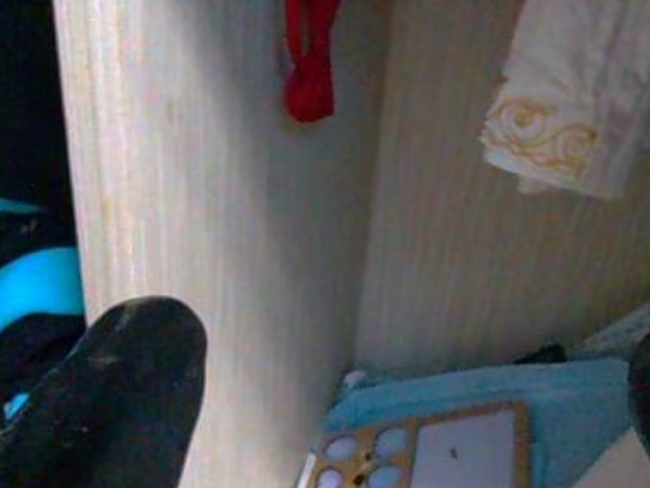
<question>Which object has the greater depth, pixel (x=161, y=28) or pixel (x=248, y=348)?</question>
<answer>pixel (x=248, y=348)</answer>
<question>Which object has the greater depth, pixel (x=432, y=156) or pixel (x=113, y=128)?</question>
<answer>pixel (x=432, y=156)</answer>
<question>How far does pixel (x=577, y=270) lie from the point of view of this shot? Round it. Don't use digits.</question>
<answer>fifty-five centimetres</answer>
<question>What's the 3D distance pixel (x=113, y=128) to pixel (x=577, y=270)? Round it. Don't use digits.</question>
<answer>forty centimetres</answer>
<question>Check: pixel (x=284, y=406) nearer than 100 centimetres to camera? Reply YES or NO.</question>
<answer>YES</answer>
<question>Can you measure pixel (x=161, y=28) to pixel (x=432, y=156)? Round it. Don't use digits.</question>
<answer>thirty-three centimetres</answer>
